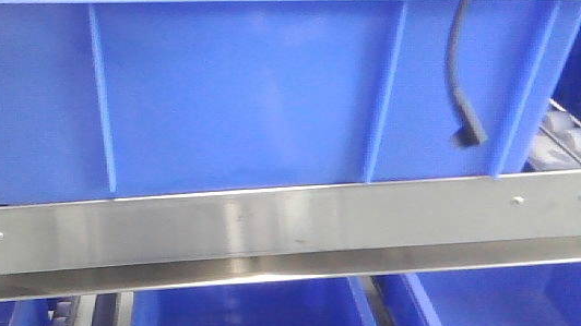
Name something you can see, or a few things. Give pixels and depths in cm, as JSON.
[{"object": "large blue plastic box", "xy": [48, 51], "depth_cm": 34.3}, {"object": "steel shelf rail", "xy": [137, 242], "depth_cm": 42.8}]
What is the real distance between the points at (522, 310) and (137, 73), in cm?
93.9
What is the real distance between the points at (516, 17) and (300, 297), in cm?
72.7
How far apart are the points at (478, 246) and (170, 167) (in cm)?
29.8
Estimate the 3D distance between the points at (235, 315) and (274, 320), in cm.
7.5
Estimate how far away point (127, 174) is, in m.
0.398
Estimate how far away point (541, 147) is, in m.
0.455
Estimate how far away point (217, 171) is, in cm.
40.3
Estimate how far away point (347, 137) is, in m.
0.394
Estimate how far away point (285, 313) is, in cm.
100.1
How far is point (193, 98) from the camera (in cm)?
36.5
